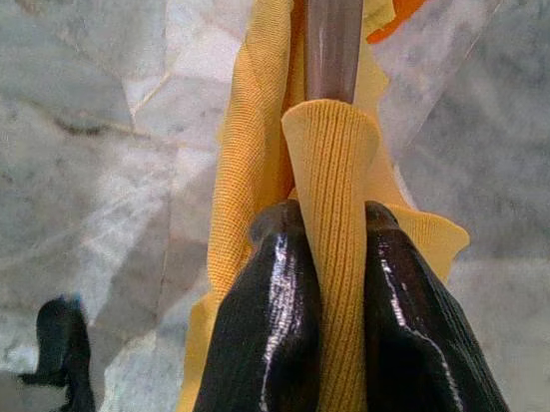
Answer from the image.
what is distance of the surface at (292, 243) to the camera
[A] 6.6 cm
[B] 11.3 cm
A
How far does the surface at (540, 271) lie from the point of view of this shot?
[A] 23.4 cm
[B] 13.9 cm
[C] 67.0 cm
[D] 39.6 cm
C
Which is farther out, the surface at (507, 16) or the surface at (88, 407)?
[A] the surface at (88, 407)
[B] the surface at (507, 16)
B
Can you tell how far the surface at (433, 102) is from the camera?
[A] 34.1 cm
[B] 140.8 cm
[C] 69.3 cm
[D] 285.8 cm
C
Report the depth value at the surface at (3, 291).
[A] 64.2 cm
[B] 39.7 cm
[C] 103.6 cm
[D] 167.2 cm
A
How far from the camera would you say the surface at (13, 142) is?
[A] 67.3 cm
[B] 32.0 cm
A
